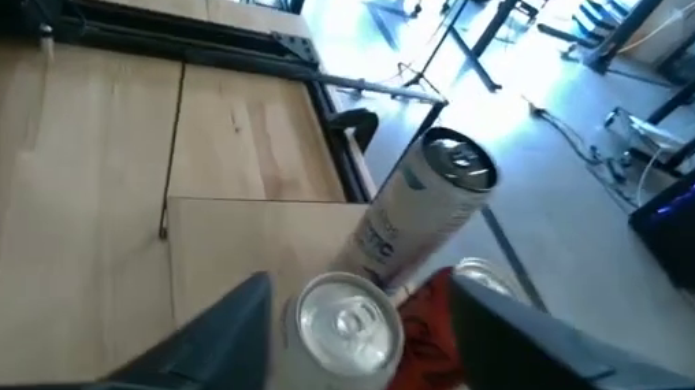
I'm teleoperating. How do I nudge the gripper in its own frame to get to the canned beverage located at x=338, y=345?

0.7cm left, 6.9cm down and 7.1cm forward

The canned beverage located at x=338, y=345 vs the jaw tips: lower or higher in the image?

lower

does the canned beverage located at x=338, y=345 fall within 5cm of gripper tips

no

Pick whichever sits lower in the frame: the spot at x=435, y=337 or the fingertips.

the spot at x=435, y=337

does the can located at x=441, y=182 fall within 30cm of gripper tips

yes

